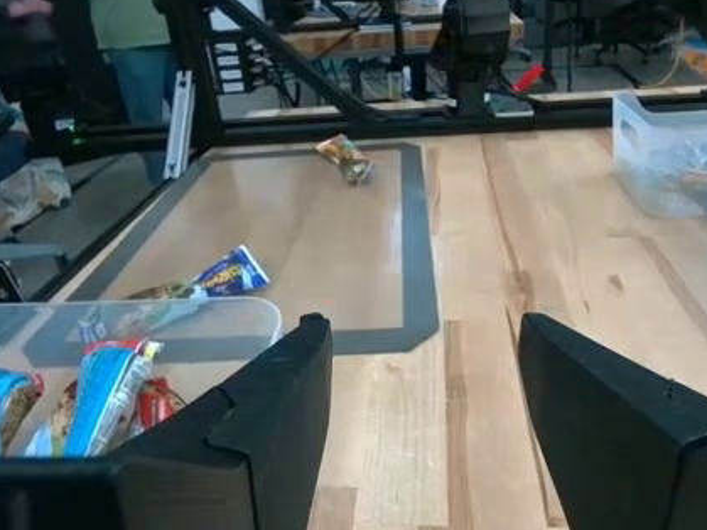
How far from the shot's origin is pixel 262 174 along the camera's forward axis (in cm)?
67.0

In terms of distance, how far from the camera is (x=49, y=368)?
0.372 metres

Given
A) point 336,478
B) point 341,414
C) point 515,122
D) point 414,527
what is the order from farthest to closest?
point 515,122 → point 341,414 → point 336,478 → point 414,527

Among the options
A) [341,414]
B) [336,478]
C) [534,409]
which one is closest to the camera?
[534,409]

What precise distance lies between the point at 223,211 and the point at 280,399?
532 mm

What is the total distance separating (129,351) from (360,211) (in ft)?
1.002

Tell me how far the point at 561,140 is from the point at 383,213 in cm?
28.2

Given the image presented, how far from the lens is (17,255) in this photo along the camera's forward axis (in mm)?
2235

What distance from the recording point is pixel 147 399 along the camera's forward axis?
0.285 meters

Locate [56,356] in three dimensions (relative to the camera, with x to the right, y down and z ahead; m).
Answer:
(-0.166, 0.052, 0.318)

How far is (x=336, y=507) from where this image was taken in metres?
0.263

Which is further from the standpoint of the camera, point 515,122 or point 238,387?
point 515,122

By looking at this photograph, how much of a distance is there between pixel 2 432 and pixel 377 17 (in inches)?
67.03

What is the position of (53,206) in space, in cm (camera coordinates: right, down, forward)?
(-158.2, -30.9, 297.1)

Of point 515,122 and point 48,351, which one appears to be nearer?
point 48,351

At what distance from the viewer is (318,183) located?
62.4 centimetres

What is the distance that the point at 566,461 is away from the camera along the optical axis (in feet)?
0.278

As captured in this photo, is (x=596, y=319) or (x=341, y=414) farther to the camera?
(x=596, y=319)

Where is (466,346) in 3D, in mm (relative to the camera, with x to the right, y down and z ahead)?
(74, 53, 353)

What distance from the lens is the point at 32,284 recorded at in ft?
7.250

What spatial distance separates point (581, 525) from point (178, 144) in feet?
2.314

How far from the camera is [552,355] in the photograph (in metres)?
0.088

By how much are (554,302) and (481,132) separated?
401 millimetres
